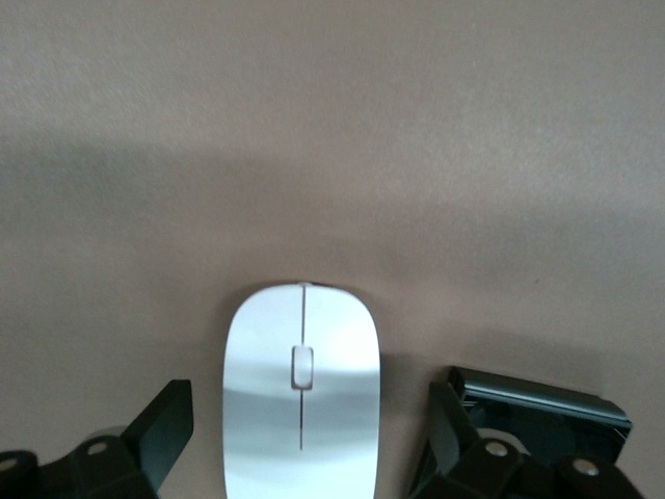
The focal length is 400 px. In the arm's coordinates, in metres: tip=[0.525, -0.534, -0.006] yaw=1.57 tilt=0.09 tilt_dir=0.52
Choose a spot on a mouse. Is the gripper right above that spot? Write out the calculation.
Mouse: at (301, 376)
Spot straight below the gripper: (310, 406)
Gap right in the picture: about -0.001 m
Gap up in the picture: about 0.024 m
Picture right, in the arm's axes = (cos(yaw), sin(yaw)) = (cos(1.57), sin(1.57)) = (0.001, 1.000)
Picture up, in the arm's axes = (-sin(yaw), cos(yaw)) = (-1.000, 0.001)
Move = gap right * picture right + gap up * picture up = -0.001 * (0.001, 1.000) + 0.024 * (-1.000, 0.001) = (-0.024, -0.001) m
Goal = tip + move = (0.525, -0.534) + (-0.024, -0.001) = (0.501, -0.535) m
Length of the move = sqrt((-0.024)^2 + (-0.001)^2) = 0.024 m
Lined up (within 0.02 m)? 0.024 >= 0.02, so no
